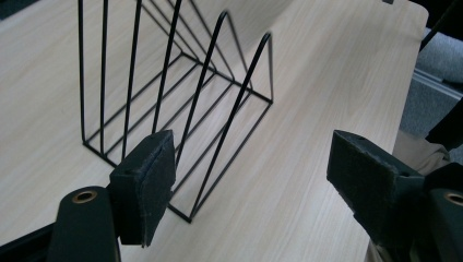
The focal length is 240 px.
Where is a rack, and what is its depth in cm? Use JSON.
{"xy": [211, 121], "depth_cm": 31.7}
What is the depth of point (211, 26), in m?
0.41
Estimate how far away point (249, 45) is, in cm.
39.1
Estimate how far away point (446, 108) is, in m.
1.17
